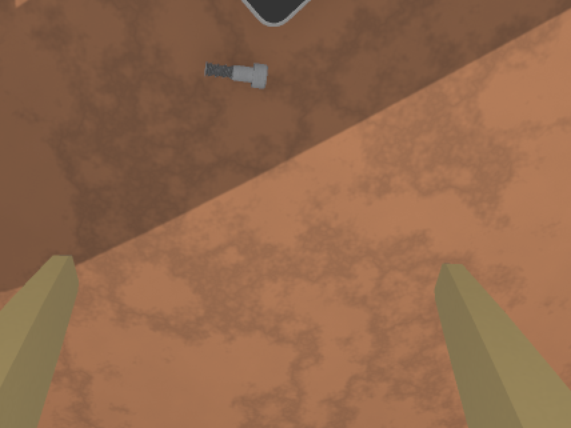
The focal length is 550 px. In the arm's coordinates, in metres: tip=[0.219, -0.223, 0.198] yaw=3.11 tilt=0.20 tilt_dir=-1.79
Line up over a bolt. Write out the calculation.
Bolt: at (240, 74)
Spot straight below the gripper: (244, 45)
Gap right in the picture ≈ -0.002 m
Gap up in the picture ≈ -0.012 m
Picture right, in the arm's axes = (cos(yaw), sin(yaw)) = (cos(3.11), sin(3.11)) = (-1.000, 0.032)
Picture up, in the arm's axes = (-sin(yaw), cos(yaw)) = (-0.032, -1.000)
Move = gap right × picture right + gap up × picture up = -0.002 × (-1.000, 0.032) + (-0.012) × (-0.032, -1.000) = (0.002, 0.012) m
Goal = tip + move = (0.219, -0.223) + (0.002, 0.012) = (0.221, -0.211) m
Length of the move = √(0.002² + 0.012²) = 0.012 m
Lined up to begin with (within 0.02 m)? 0.012 < 0.02, so yes
